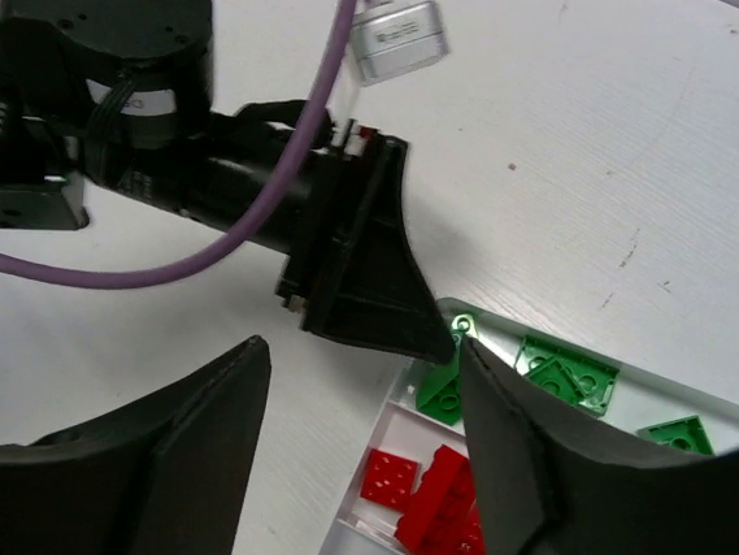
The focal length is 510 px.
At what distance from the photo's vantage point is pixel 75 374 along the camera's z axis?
437mm

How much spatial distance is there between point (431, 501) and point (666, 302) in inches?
8.20

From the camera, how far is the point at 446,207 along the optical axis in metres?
0.405

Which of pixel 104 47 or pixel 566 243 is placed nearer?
pixel 104 47

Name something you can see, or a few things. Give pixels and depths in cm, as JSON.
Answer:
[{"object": "green bricks", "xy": [560, 369], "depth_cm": 32.8}]

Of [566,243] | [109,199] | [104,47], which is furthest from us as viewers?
[109,199]

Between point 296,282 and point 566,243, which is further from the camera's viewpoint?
point 566,243

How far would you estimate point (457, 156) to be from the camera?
1.370 feet

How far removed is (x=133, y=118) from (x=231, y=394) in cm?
14.0

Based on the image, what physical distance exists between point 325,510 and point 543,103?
1.169 feet

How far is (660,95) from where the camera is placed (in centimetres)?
39.2

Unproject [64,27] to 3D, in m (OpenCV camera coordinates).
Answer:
(-0.102, -0.083, 0.174)

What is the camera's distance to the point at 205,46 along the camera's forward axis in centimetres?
18.7

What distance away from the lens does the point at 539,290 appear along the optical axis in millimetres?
365

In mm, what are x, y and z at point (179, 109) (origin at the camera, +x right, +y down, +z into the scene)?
(-75, -66, 203)

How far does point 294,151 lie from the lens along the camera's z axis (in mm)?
220

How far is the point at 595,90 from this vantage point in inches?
16.01

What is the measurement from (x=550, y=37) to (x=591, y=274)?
217 mm
